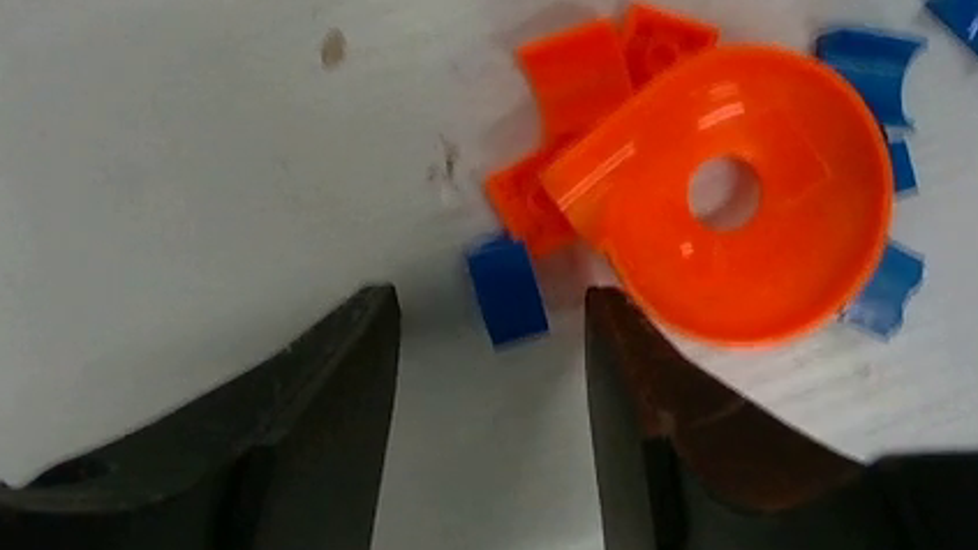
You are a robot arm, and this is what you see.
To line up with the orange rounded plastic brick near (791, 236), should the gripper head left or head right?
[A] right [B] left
[A] right
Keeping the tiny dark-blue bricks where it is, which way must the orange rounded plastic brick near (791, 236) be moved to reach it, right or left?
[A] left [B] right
[A] left
